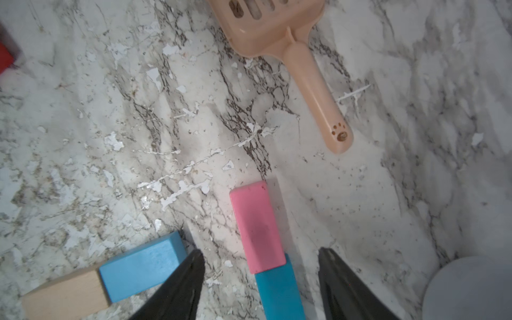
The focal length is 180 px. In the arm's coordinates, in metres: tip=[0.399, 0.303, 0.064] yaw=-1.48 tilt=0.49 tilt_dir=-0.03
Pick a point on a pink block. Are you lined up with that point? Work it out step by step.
Pink block: pixel (255, 217)
Spot straight below the gripper: (254, 232)
Error right in the picture ≈ 0.001 m
Error up in the picture ≈ 0.010 m
Picture right, in the arm's axes = (cos(yaw), sin(yaw)) = (cos(-1.48), sin(-1.48)) = (0.091, -0.996)
Picture up, in the arm's axes = (-sin(yaw), cos(yaw)) = (0.996, 0.091)
Move = error right × picture right + error up × picture up = 0.001 × (0.091, -0.996) + 0.010 × (0.996, 0.091) = (0.010, 0.000) m
Target = tip + move = (0.399, 0.303) + (0.010, 0.000) = (0.409, 0.303) m
Distance to move = √(0.010² + 0.000²) = 0.010 m
Lined up (within 0.02 m)? 0.010 < 0.02, so yes
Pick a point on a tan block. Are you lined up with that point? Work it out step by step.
Tan block: pixel (72, 297)
Spot straight below the gripper: (254, 232)
Error right in the picture ≈ -0.137 m
Error up in the picture ≈ -0.047 m
Picture right, in the arm's axes = (cos(yaw), sin(yaw)) = (cos(-1.48), sin(-1.48)) = (0.091, -0.996)
Picture up, in the arm's axes = (-sin(yaw), cos(yaw)) = (0.996, 0.091)
Move = error right × picture right + error up × picture up = -0.137 × (0.091, -0.996) + (-0.047) × (0.996, 0.091) = (-0.059, 0.132) m
Target = tip + move = (0.399, 0.303) + (-0.059, 0.132) = (0.340, 0.435) m
Distance to move = √((-0.059)² + 0.132²) = 0.145 m
Lined up (within 0.02 m)? 0.145 ≥ 0.02, so no
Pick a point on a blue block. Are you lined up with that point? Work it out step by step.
Blue block: pixel (139, 269)
Spot straight below the gripper: (254, 232)
Error right in the picture ≈ -0.087 m
Error up in the picture ≈ -0.027 m
Picture right, in the arm's axes = (cos(yaw), sin(yaw)) = (cos(-1.48), sin(-1.48)) = (0.091, -0.996)
Picture up, in the arm's axes = (-sin(yaw), cos(yaw)) = (0.996, 0.091)
Move = error right × picture right + error up × picture up = -0.087 × (0.091, -0.996) + (-0.027) × (0.996, 0.091) = (-0.035, 0.084) m
Target = tip + move = (0.399, 0.303) + (-0.035, 0.084) = (0.364, 0.387) m
Distance to move = √((-0.035)² + 0.084²) = 0.091 m
Lined up (within 0.02 m)? 0.091 ≥ 0.02, so no
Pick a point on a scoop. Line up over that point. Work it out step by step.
Scoop: pixel (265, 27)
Spot straight below the gripper: (254, 232)
Error right in the picture ≈ 0.006 m
Error up in the picture ≈ 0.135 m
Picture right, in the arm's axes = (cos(yaw), sin(yaw)) = (cos(-1.48), sin(-1.48)) = (0.091, -0.996)
Picture up, in the arm's axes = (-sin(yaw), cos(yaw)) = (0.996, 0.091)
Move = error right × picture right + error up × picture up = 0.006 × (0.091, -0.996) + 0.135 × (0.996, 0.091) = (0.135, 0.006) m
Target = tip + move = (0.399, 0.303) + (0.135, 0.006) = (0.534, 0.309) m
Distance to move = √(0.135² + 0.006²) = 0.135 m
Lined up to begin with (within 0.02 m)? 0.135 ≥ 0.02, so no
